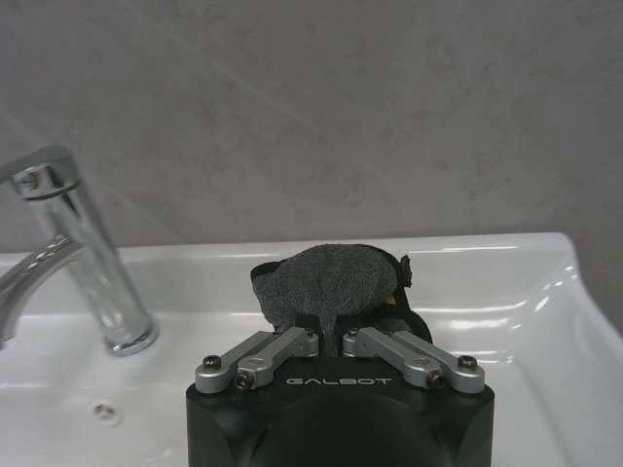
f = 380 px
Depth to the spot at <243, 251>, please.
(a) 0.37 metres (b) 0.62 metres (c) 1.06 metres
a
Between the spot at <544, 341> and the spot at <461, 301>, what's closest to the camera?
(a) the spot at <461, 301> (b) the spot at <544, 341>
b
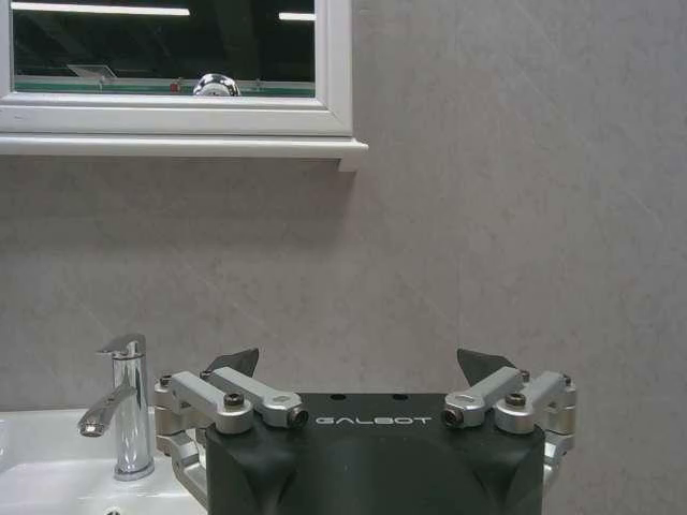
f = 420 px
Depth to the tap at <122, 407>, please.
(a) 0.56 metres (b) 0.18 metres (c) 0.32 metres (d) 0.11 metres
a
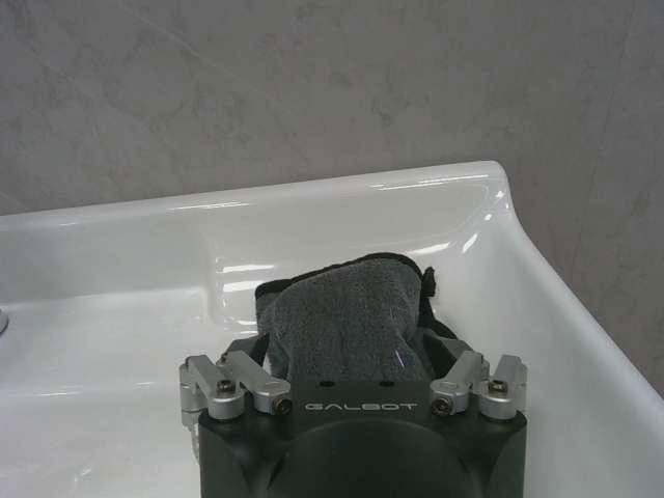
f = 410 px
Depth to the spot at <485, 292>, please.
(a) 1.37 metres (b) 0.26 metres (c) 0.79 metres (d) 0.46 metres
b
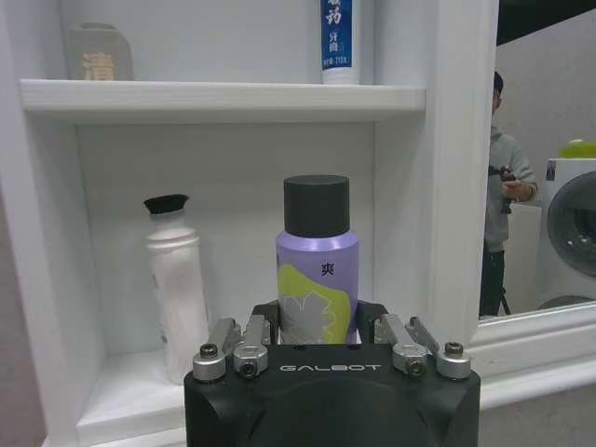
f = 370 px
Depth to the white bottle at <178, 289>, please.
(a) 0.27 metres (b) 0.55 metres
a
